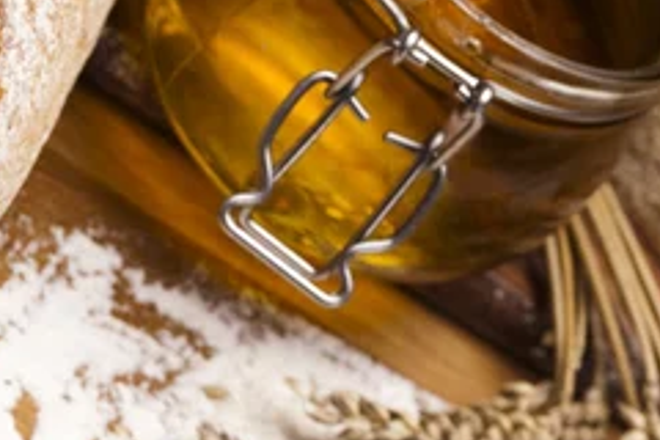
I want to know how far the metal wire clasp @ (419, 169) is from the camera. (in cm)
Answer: It's 53.3 cm away.
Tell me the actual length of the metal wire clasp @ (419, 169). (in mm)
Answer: Maybe 56 mm.
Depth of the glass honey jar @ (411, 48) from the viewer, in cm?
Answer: 53.0 cm or so.
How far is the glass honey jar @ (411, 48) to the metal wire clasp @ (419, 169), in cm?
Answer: 2.4 cm
